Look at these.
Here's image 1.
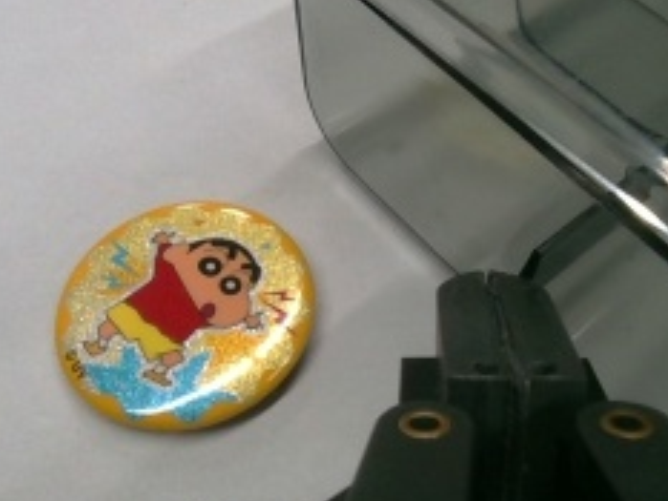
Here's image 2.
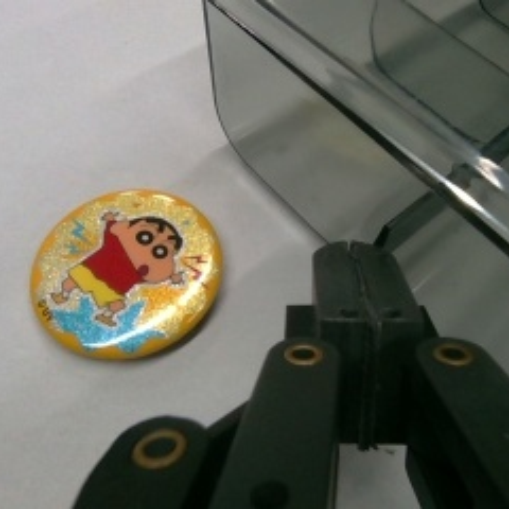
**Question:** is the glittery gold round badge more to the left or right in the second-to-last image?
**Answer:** left

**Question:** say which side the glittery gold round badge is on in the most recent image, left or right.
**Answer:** left

